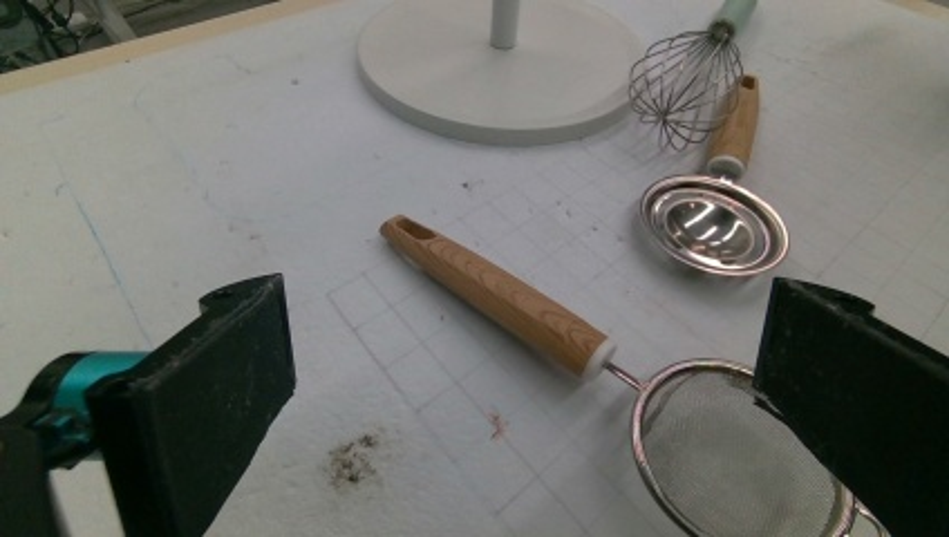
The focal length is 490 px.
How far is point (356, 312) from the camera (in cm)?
21.8
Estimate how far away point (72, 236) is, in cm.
23.8
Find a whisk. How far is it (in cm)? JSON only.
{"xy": [686, 72], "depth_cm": 36.3}
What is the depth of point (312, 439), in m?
0.182
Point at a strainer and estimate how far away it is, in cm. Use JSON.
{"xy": [739, 484], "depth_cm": 17.9}
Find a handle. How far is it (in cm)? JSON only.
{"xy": [549, 327], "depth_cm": 19.0}
